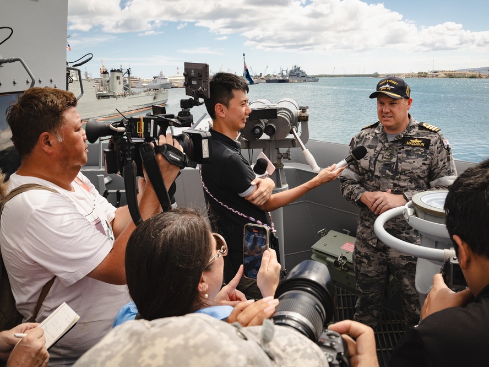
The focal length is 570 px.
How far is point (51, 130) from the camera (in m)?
1.590
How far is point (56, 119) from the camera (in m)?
1.598
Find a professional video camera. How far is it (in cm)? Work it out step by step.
Pixel: (148, 132)
Edges: (121, 175), (208, 80)
Apparent size = √((208 - 121)² + (175 - 80)²) = 129 px
Real size ≈ 38.3 cm
Distance from the camera = focal length × real size / apparent size = 570 × 38.3 / 129 = 169.2 cm
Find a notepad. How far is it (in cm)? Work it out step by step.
Pixel: (58, 324)
Edges: (44, 346), (71, 308)
Apparent size = √((71 - 44)² + (346 - 308)²) = 47 px
Real size ≈ 11.8 cm
Distance from the camera = focal length × real size / apparent size = 570 × 11.8 / 47 = 143.1 cm
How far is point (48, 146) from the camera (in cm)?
158.9
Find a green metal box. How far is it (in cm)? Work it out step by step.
Pixel: (337, 258)
Edges: (327, 233), (352, 292)
Apparent size = √((352 - 327)² + (292 - 233)²) = 64 px
Real size ≈ 32.8 cm
Distance from the camera = focal length × real size / apparent size = 570 × 32.8 / 64 = 292.1 cm
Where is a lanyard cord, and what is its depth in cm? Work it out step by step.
Pixel: (235, 210)
Edges: (199, 177), (275, 231)
Apparent size = √((275 - 199)² + (231 - 177)²) = 93 px
Real size ≈ 36.8 cm
Distance from the camera = focal length × real size / apparent size = 570 × 36.8 / 93 = 225.5 cm
